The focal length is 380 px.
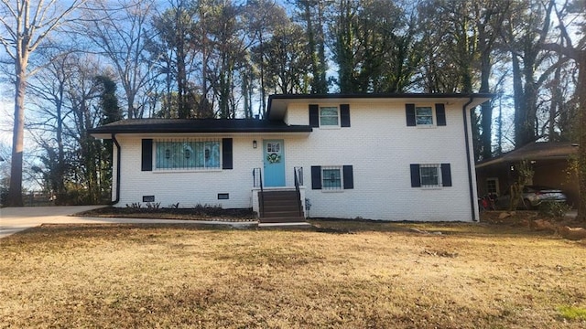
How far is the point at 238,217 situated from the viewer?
1223 cm

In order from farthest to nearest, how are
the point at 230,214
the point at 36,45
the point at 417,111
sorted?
the point at 36,45 > the point at 417,111 > the point at 230,214

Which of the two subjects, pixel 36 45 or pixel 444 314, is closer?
pixel 444 314

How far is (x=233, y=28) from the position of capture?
88.5 ft

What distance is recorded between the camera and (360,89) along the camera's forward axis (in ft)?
83.7

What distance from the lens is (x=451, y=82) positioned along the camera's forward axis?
2747 cm

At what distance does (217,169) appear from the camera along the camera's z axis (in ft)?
47.1

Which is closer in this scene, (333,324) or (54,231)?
(333,324)

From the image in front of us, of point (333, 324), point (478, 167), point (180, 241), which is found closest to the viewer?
point (333, 324)

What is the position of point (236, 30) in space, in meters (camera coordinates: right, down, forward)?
(-3.98, -9.49, 27.09)

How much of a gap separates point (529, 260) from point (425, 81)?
24.4 metres

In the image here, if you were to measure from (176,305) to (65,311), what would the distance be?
101 cm

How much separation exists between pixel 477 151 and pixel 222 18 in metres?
20.8

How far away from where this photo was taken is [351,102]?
15352 millimetres

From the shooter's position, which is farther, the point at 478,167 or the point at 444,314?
the point at 478,167

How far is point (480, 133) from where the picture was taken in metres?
28.6

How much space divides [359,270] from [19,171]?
62.5 ft

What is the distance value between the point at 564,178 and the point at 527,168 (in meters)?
5.38

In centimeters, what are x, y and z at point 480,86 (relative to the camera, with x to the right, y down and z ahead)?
(1357, -567, 2777)

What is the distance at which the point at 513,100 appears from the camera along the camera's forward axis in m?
27.8

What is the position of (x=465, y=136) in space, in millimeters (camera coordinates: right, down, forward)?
(7057, -1142, 15664)

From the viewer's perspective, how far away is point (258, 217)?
12.0m

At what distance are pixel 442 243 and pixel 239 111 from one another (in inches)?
940
